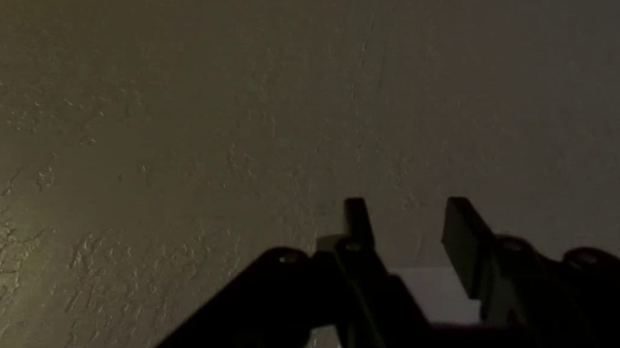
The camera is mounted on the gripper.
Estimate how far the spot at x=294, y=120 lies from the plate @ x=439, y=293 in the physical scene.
17.3 centimeters

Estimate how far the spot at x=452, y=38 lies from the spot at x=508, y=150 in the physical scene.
13.7 centimeters

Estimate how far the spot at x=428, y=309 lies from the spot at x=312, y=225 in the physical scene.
8.5 centimeters

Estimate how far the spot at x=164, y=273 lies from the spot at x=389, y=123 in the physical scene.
17.9 centimeters

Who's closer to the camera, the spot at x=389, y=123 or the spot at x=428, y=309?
the spot at x=428, y=309

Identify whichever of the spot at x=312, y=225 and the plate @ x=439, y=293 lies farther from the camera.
the spot at x=312, y=225

